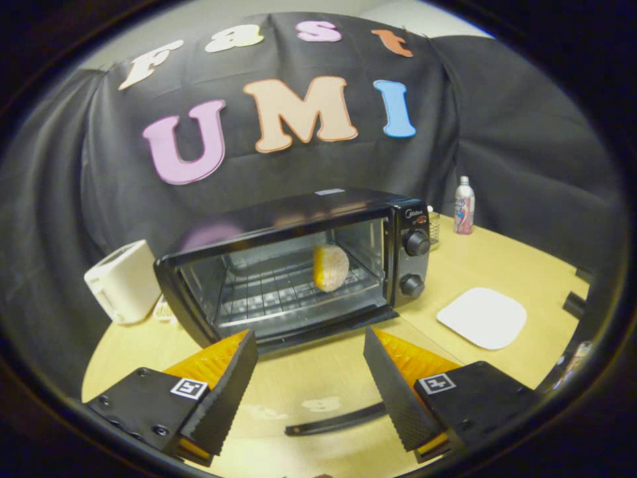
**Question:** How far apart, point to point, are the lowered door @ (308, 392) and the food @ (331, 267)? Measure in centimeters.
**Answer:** 18.6 cm.

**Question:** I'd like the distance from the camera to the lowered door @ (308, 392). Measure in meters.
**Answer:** 0.209 m.

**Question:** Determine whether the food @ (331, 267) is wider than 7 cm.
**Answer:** No.

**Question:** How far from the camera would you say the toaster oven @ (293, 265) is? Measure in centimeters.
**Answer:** 40.0 cm.

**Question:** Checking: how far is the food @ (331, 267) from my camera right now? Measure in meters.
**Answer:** 0.270 m.

